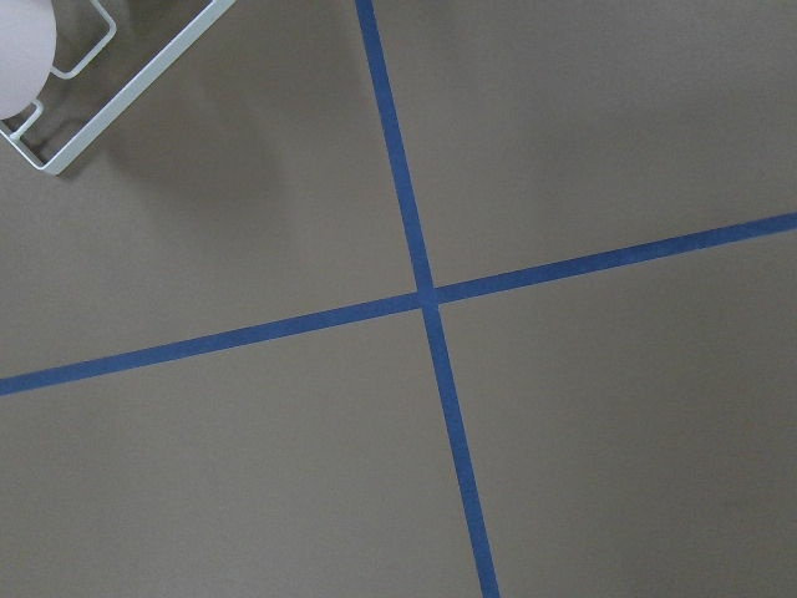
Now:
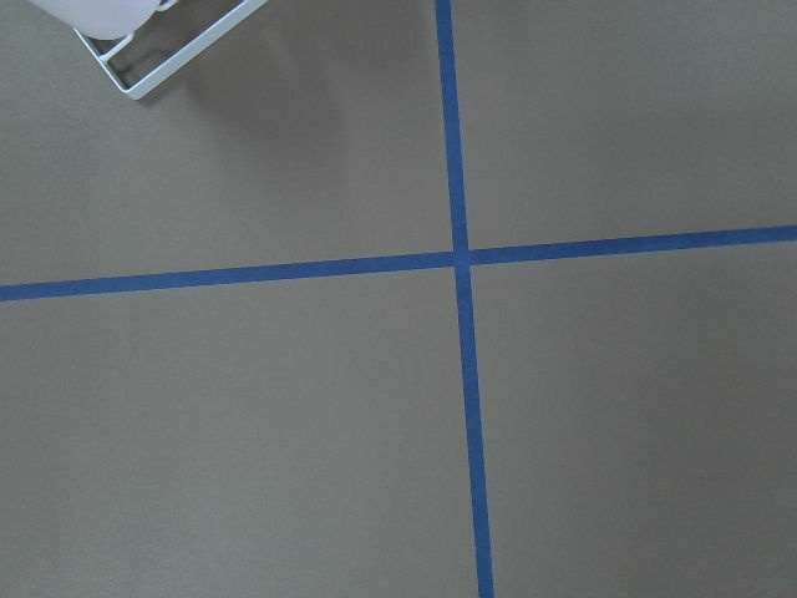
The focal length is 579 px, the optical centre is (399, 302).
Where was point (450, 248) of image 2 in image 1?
[413, 289]
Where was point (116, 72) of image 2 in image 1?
[30, 149]
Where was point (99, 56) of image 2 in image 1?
[9, 135]
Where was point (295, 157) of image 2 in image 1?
[234, 213]
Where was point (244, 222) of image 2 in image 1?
[187, 290]
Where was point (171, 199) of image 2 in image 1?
[105, 276]
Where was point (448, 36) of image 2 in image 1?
[381, 63]
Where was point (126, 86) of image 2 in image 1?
[42, 162]
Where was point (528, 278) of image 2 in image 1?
[502, 310]
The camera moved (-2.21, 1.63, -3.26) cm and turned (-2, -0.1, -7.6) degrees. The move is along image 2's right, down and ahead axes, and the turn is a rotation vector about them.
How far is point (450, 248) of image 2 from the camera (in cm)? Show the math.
Match in image 1: (413, 289)
Lens distortion: small
Corrected for the turn = (413, 289) rotated by (2, 0.1, 7.6) degrees = (417, 271)
Shift in x = 417 - 450 = -33 px
Pixels from centre = 417 - 399 = 18 px
Depth = (focal length * move right - pixels from centre * move ahead) / shift = (579 * (-2.21) - 18 * (-3.26)) / (-33) = (-1279.59 - (-58.68)) / (-33) = -1220.91 / (-33) = 37.0 cm
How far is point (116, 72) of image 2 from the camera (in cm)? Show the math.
Match in image 1: (30, 149)
Lens distortion: small
Corrected for the turn = (30, 149) rotated by (2, 0.1, 7.6) degrees = (52, 79)
Shift in x = 52 - 116 = -64 px
Pixels from centre = 52 - 399 = -347 px
Depth = (focal length * move right - pixels from centre * move ahead) / shift = (579 * (-2.21) - (-347) * (-3.26)) / (-64) = (-1279.59 - 1131.22) / (-64) = -2410.81 / (-64) = 37.7 cm
